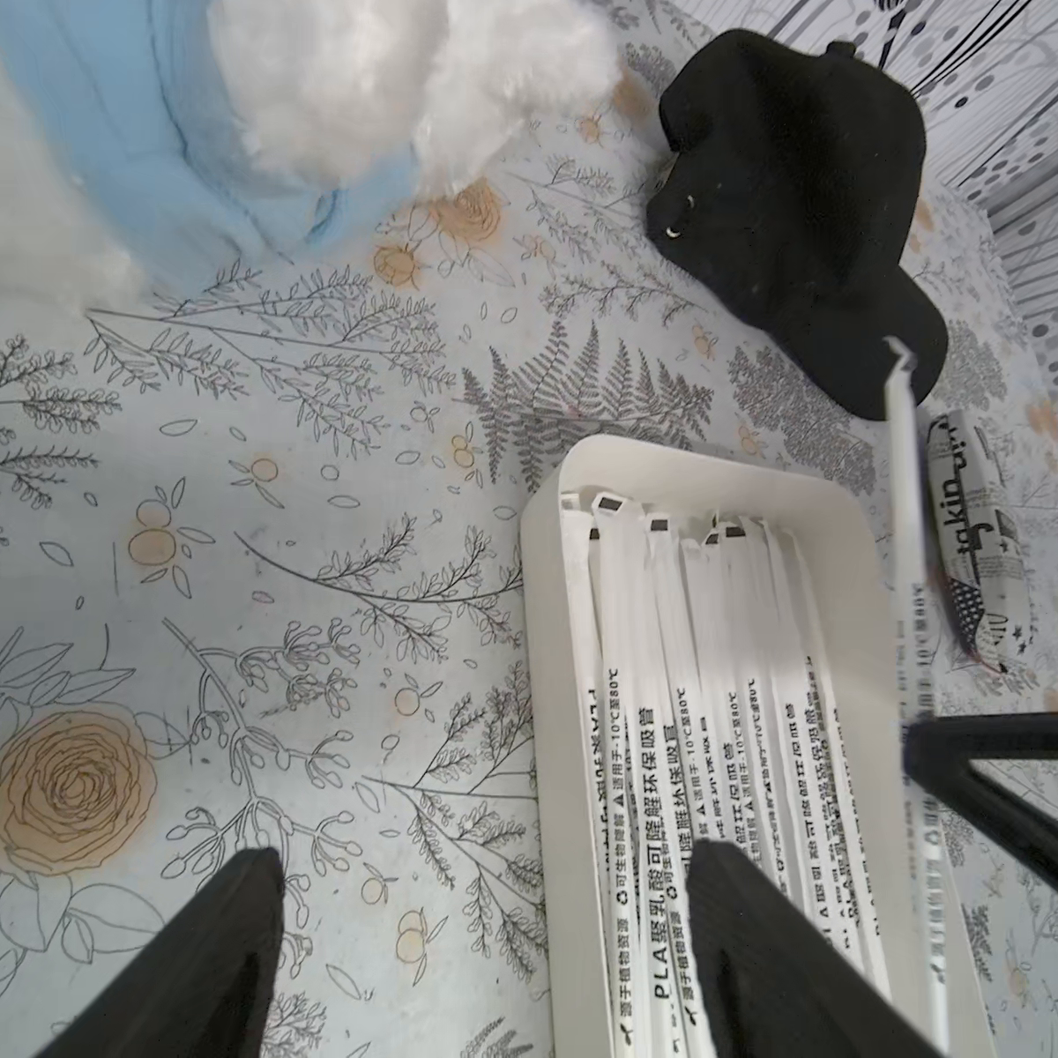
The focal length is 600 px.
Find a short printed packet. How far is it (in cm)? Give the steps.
Position in the image: (973, 540)
Opposite edges: (951, 411), (999, 673)
Span in the image = √((999 − 951)² + (673 − 411)²) = 266 px
Real span ≈ 15.7 cm
Depth = focal length × real span ÷ span in the image = 600 × 15.7 ÷ 266 = 35.4 cm
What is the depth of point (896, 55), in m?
0.486
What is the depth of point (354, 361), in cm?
23.1
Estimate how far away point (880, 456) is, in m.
0.391
